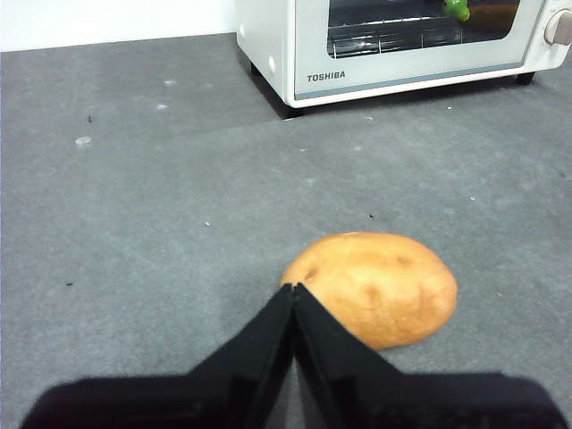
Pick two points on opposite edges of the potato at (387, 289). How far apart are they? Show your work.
Physical size ≈ 7.6 cm
Endpoints: (318, 240), (441, 327)
Size in the image = √((441 − 318)² + (327 − 240)²) = 151 px
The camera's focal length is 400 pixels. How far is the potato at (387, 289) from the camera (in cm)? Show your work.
Distance from the camera = focal length × physical size ÷ size in the image = 400 × 7.6 ÷ 151 = 20.1 cm
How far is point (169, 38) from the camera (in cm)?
67.0
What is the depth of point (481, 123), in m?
0.44
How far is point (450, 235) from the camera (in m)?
0.30
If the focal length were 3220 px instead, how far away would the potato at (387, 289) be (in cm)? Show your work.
Distance from the camera = focal length × physical size ÷ size in the image = 3220 × 7.6 ÷ 151 = 162.1 cm
